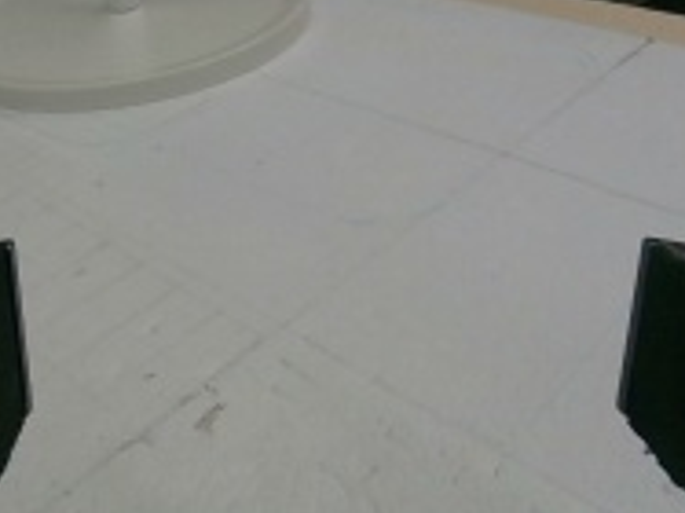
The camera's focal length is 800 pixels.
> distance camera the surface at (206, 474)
Approximately 7.7 inches
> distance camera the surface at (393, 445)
Approximately 7.9 inches
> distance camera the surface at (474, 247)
Approximately 10.5 inches
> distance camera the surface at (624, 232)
Approximately 10.6 inches
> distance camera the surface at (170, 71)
Approximately 14.2 inches
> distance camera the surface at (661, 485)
Approximately 7.6 inches
